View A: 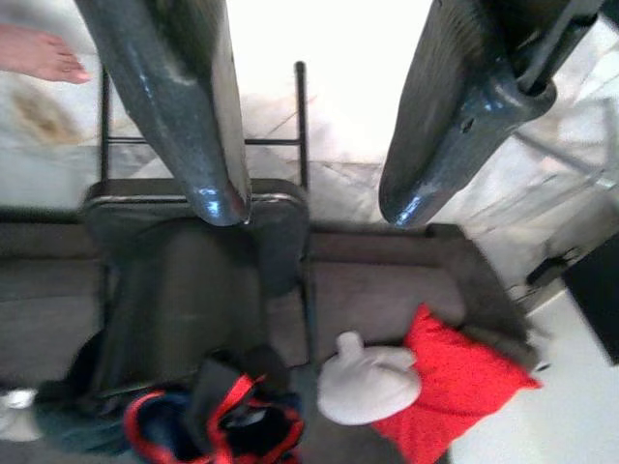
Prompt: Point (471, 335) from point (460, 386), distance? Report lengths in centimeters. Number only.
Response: 14.4

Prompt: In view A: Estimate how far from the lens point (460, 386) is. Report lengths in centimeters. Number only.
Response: 100.5

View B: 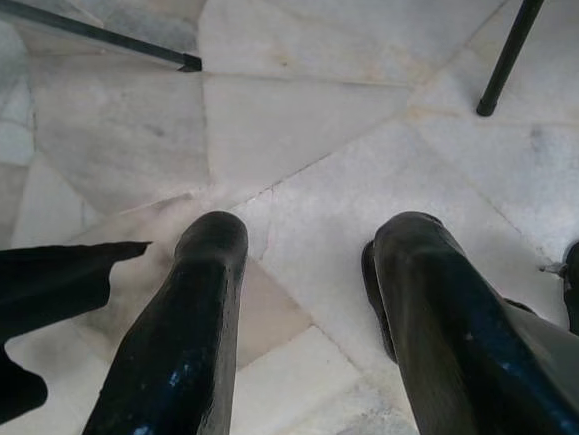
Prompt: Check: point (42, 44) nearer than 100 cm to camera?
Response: Yep

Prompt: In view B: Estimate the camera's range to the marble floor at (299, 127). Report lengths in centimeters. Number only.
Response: 62.2

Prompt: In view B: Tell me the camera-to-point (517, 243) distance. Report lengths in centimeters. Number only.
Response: 59.1

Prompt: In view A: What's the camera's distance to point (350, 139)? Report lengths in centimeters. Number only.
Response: 105.2

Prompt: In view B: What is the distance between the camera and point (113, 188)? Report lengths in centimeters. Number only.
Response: 65.6

